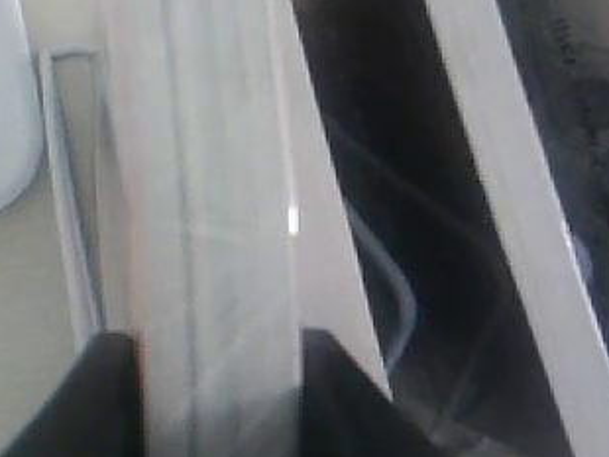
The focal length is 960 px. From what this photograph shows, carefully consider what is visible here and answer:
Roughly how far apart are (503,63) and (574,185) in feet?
0.20

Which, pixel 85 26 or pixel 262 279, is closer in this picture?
pixel 262 279

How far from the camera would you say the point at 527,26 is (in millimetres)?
217

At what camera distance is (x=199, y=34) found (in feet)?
0.31

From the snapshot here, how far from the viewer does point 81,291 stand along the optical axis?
1.157 ft

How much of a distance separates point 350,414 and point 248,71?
35 millimetres

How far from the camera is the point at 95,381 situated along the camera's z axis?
0.10 metres

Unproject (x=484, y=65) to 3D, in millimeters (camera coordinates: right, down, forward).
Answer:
(28, -26, 156)

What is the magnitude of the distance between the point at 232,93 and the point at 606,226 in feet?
0.42

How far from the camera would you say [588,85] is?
200mm

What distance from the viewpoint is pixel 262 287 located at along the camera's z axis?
3.91 inches

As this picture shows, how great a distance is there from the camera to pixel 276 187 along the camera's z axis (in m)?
0.10

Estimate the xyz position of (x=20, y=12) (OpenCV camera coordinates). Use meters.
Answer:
(-0.105, -0.080, 0.348)

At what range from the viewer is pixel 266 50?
3.84 inches

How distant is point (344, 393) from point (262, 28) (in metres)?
0.04

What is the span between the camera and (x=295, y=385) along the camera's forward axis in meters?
0.10

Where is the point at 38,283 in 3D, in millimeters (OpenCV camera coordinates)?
(-98, 20, 349)

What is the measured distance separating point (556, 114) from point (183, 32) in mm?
135

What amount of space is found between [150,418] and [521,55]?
154 millimetres

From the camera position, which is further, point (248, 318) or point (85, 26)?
point (85, 26)
